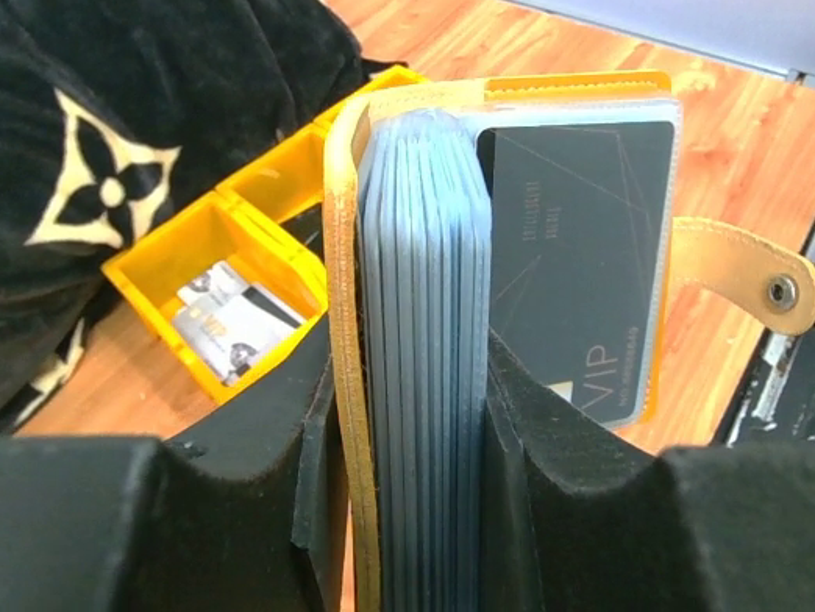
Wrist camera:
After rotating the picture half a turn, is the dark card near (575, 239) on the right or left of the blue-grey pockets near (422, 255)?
Left
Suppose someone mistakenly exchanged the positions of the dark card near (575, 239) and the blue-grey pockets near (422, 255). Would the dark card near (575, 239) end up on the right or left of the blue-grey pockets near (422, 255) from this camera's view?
Left
